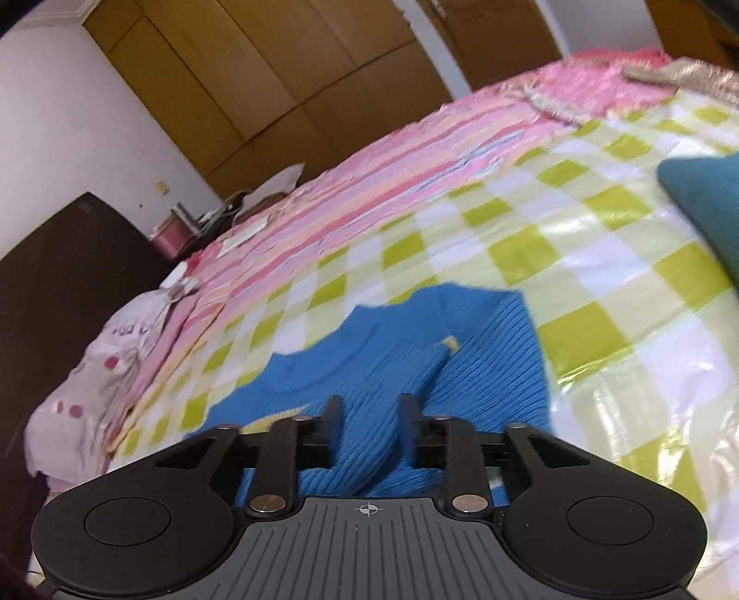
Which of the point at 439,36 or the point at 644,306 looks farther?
the point at 439,36

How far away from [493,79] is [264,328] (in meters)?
2.72

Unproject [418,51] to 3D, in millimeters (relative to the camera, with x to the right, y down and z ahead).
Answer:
(295, -1634, 1613)

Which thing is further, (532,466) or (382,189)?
(382,189)

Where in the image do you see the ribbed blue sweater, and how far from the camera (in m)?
(402, 351), 0.279 m

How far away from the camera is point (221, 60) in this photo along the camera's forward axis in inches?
61.35

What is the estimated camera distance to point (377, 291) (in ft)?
1.24

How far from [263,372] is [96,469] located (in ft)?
1.55

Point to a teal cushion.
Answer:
(707, 203)

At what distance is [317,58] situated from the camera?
162.5 cm

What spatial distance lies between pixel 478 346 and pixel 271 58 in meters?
2.22

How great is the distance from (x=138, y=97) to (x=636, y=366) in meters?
2.79

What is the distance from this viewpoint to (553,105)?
1.660 ft

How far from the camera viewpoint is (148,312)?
0.79 meters

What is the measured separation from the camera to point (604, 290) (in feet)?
0.71

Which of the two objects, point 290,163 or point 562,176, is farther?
point 290,163

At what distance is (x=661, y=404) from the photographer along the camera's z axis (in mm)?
143

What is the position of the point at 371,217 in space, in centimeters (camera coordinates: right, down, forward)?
(0.2, -17.4, 56.9)

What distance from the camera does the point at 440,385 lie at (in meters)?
0.23
